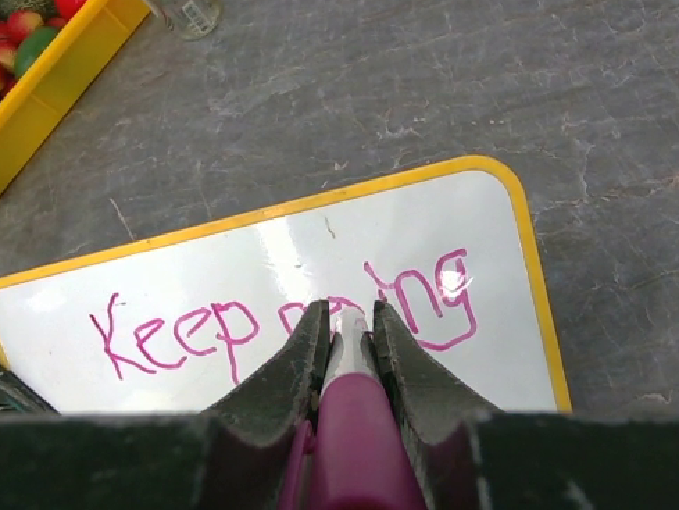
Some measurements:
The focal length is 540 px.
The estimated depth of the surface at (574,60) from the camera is 39 cm.
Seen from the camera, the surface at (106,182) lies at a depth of 55 cm.
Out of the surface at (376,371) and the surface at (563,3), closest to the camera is the surface at (376,371).
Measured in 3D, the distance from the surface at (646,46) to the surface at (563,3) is 8 cm.
